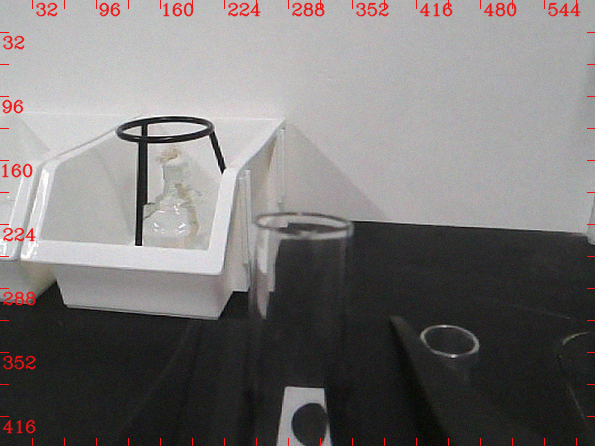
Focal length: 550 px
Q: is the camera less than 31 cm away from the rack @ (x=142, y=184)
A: No
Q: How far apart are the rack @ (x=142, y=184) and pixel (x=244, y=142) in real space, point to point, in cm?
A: About 14.8 cm
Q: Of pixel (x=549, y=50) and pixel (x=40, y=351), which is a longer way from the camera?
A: Pixel (x=549, y=50)
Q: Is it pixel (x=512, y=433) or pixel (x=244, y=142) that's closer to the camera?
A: Pixel (x=512, y=433)
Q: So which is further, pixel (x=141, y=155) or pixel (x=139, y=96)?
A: Pixel (x=139, y=96)
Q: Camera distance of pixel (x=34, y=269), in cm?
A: About 44.8 cm
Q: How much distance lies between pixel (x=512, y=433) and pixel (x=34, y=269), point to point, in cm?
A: About 44.4 cm
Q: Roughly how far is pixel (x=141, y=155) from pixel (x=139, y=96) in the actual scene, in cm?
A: About 16.3 cm
